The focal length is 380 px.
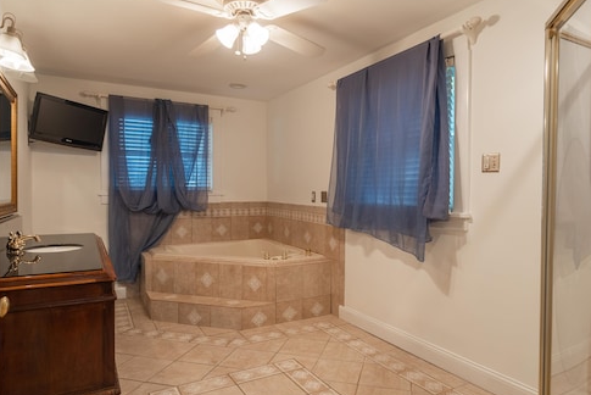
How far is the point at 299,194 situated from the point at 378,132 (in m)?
1.54

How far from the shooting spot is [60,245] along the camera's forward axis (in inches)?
89.6

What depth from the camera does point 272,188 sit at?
4792mm

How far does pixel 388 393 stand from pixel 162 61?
313 centimetres

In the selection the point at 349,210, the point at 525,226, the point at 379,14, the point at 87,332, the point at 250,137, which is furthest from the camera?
the point at 250,137

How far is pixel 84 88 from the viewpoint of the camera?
397 centimetres

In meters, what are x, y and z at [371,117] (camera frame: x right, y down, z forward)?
(0.59, -0.62, 2.95)

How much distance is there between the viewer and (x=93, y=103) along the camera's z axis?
4.01 meters

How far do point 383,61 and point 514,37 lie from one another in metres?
0.95

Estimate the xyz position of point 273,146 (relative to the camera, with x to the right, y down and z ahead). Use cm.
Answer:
(-27, -63, 476)

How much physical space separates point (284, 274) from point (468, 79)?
213cm

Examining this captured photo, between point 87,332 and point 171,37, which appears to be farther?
point 171,37

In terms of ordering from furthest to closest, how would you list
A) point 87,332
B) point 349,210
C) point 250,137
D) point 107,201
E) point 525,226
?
point 250,137 → point 107,201 → point 349,210 → point 525,226 → point 87,332

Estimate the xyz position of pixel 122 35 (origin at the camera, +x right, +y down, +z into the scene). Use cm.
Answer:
(-126, -118, 282)

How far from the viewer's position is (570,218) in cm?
137

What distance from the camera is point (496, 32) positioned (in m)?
2.17

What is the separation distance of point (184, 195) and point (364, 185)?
7.20 feet

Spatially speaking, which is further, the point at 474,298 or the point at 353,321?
the point at 353,321

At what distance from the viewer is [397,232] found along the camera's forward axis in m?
2.68

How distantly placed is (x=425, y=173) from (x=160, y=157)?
2876 mm

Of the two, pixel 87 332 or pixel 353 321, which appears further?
pixel 353 321

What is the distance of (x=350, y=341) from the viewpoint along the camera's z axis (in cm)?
294

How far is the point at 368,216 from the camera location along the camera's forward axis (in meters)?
2.96
